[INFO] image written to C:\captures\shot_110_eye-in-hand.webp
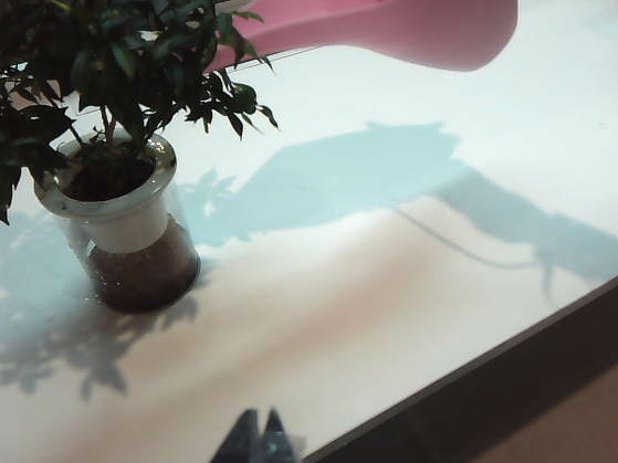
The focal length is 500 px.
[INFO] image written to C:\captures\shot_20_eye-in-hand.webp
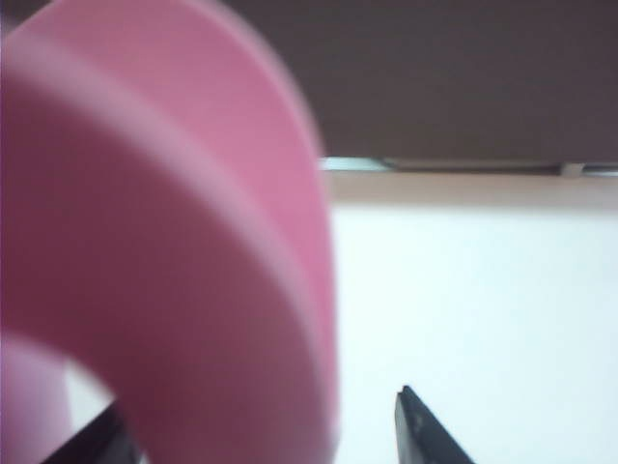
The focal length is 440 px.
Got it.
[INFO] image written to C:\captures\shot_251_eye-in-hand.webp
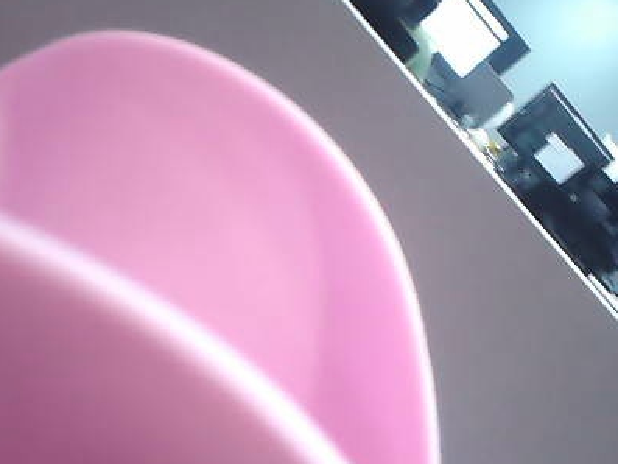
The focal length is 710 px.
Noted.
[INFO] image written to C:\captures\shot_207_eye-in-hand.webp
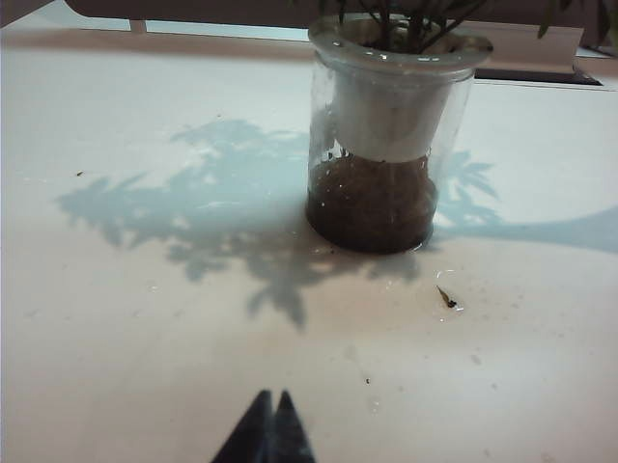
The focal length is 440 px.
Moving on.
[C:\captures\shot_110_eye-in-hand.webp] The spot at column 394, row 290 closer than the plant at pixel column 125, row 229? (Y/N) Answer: N
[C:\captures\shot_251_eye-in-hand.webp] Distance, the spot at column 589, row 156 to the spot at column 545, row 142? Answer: The distance is about 21.9 centimeters.
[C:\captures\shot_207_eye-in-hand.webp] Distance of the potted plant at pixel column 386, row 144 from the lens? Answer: About 27.3 centimeters.
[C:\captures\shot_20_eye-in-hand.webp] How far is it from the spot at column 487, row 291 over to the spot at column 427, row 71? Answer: I get 28.0 centimeters.
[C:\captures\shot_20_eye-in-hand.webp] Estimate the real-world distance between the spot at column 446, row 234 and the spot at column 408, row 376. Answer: Around 19.4 centimeters.
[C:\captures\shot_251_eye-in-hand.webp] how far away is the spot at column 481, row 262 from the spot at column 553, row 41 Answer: That's roughly 452.4 centimeters.
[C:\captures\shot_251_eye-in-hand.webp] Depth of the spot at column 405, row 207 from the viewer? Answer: It's about 54.3 centimeters away.
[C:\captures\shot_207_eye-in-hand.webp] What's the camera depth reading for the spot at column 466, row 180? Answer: 40.5 centimeters.
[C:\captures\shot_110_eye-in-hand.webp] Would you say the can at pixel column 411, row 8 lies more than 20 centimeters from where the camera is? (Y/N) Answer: Y
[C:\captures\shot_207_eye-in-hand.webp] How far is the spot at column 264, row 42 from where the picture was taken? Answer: It's about 70.2 centimeters away.
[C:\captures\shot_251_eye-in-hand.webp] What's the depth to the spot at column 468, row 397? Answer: Maybe 57.4 centimeters.
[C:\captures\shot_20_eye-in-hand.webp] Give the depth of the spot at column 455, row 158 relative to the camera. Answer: It's about 56.0 centimeters away.
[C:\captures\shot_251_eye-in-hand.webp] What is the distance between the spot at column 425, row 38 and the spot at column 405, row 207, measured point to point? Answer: Looks like 262.0 centimeters.
